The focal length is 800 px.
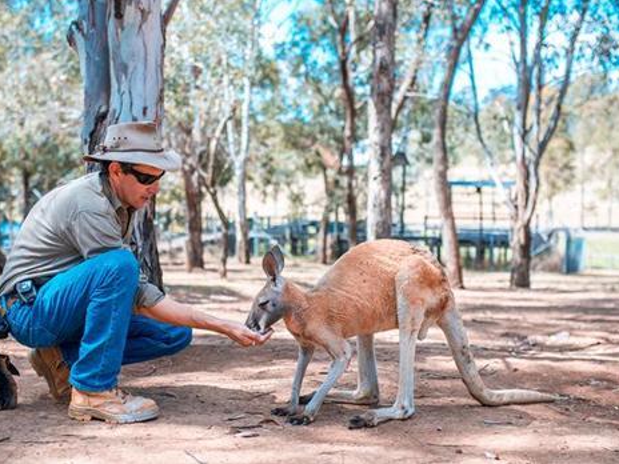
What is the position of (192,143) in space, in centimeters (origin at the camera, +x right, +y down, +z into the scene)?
(-296, -225, 2025)

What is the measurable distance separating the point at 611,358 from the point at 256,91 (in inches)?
735

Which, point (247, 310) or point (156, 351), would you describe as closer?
point (156, 351)

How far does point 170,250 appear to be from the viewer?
2595cm

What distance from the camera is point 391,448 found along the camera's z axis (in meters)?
3.30

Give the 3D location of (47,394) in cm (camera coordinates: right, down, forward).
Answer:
(-140, 87, 423)

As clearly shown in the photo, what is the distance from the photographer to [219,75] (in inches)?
759

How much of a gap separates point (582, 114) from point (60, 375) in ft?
141

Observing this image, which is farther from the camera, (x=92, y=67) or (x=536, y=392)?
(x=92, y=67)

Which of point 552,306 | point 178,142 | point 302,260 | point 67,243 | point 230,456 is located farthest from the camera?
point 302,260

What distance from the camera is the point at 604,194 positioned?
187 feet

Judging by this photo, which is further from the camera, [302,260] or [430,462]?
[302,260]

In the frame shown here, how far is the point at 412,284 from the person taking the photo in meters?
3.83

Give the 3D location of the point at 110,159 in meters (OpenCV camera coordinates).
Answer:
(-0.89, -0.32, 3.55)

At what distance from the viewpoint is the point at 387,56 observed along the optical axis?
9762 millimetres

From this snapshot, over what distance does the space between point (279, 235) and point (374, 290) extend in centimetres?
2686

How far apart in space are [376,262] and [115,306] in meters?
1.27

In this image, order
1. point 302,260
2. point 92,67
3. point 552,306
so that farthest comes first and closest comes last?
1. point 302,260
2. point 552,306
3. point 92,67

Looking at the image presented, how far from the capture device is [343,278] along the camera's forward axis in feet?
12.9

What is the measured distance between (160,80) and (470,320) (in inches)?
202

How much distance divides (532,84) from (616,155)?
3363 centimetres

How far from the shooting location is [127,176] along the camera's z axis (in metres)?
3.62

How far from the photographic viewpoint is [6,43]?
24563mm
